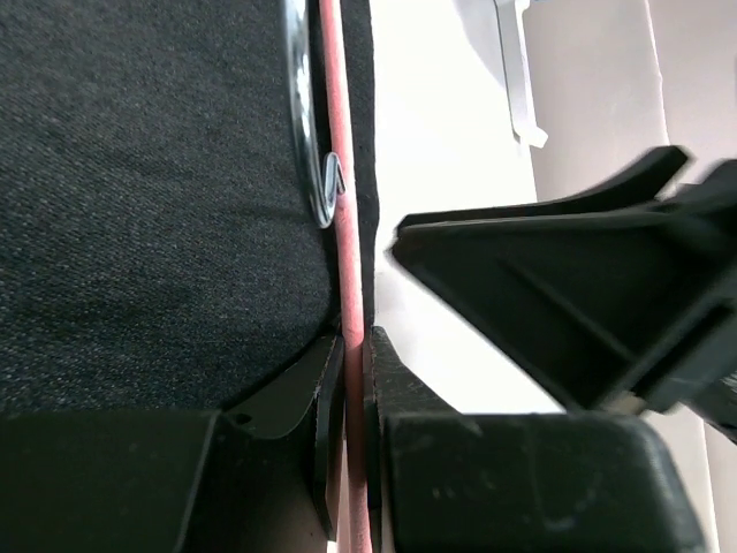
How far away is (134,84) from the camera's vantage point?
0.292 ft

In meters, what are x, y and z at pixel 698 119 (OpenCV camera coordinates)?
(0.366, -0.183, 0.499)

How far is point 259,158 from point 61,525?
98 mm

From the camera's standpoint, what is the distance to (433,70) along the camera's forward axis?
32.3 centimetres

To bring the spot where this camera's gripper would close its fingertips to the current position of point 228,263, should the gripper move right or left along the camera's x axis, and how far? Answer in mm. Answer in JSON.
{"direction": "left", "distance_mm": 26}

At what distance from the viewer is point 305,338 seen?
0.120 metres

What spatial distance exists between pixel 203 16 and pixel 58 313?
7.6 centimetres

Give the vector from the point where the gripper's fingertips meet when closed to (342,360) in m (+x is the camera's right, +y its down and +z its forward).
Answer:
(-0.002, 0.004, -0.031)

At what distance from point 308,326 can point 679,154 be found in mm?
166

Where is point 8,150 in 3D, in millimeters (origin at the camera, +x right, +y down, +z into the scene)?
(-57, -21, 70)

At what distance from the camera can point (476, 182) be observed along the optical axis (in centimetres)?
37.0

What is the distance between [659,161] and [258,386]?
17.8 centimetres

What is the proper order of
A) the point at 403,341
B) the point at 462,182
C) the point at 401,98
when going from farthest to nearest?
the point at 462,182 > the point at 401,98 > the point at 403,341

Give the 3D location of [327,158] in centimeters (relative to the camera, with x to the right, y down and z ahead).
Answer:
(-1.3, -3.6, 13.1)

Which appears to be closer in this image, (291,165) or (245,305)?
(245,305)

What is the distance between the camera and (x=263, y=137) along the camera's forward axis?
4.59 inches

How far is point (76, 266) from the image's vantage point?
0.250 ft

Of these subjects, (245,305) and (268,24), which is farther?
(268,24)

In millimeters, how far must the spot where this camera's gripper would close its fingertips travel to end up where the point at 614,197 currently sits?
121

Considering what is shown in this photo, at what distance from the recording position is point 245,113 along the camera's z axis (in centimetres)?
11.3

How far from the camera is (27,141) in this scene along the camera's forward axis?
72 mm

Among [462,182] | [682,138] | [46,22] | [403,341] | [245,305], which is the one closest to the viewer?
[46,22]

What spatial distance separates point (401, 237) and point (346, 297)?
1.22 inches

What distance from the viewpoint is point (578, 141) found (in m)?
0.563

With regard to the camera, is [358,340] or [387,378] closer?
[387,378]

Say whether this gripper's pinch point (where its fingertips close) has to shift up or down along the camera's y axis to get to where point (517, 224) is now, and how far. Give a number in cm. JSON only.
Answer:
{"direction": "up", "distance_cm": 3.4}

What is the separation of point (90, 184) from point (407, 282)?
0.187 m
